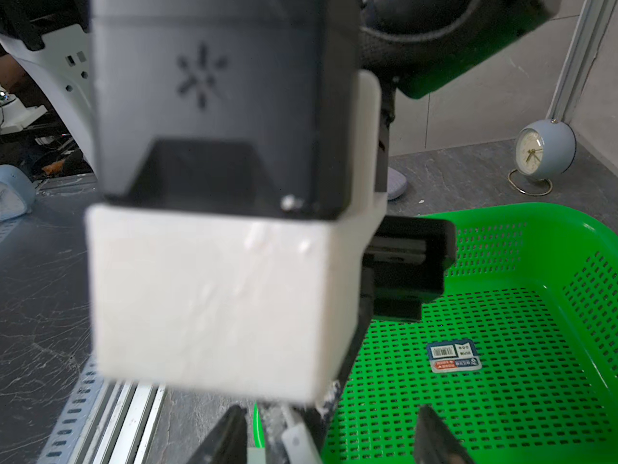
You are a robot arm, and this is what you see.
I'm wondering how far point (60, 318) is from point (353, 403). (Unit: cm) Just the number.
46.5

For this image, is the camera closer to point (353, 403) or not, when compared with point (60, 318)? Reply YES or NO.
YES

What's the range from the camera to point (597, 311)? (Unit: cm) Just the number.
32.9

